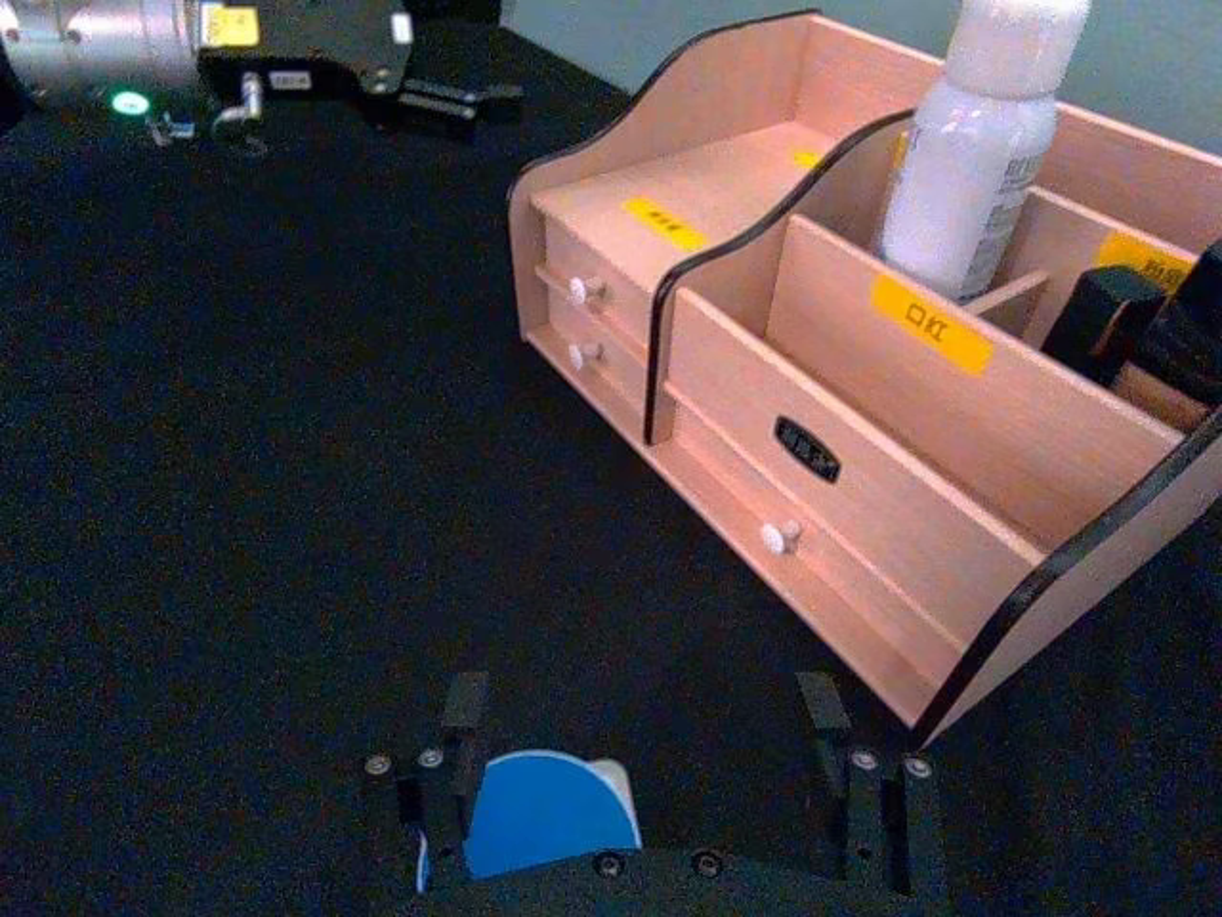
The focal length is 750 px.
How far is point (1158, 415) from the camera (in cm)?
23.3
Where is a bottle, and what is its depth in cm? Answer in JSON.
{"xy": [986, 123], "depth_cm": 23.7}
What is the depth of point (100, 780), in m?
0.244
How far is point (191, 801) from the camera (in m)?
0.239
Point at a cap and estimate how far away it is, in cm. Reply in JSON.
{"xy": [1012, 46], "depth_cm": 22.2}
